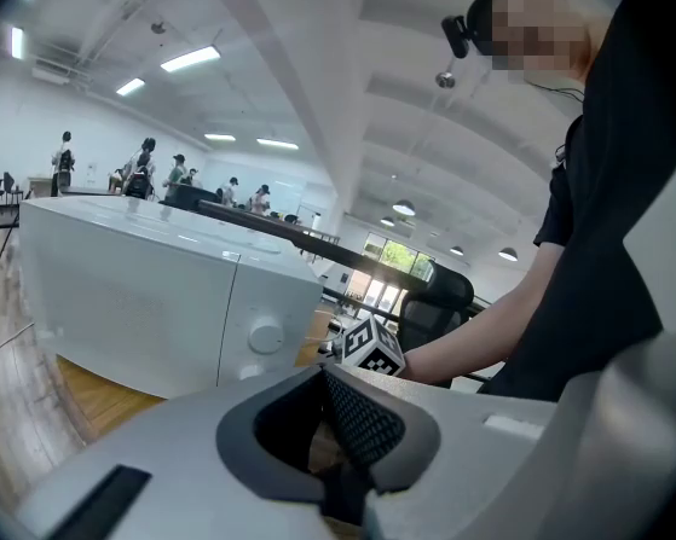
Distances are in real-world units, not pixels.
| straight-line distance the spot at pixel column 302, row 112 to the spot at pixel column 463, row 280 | 2.1 metres. |
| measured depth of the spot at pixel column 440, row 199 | 4.6 metres. |
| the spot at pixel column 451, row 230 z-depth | 5.5 metres. |
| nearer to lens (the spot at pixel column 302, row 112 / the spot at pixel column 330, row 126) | The spot at pixel column 302, row 112. |
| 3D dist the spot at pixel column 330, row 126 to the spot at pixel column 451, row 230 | 5.2 metres. |
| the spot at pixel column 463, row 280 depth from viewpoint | 0.8 metres. |
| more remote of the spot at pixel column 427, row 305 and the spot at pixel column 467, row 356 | The spot at pixel column 427, row 305. |
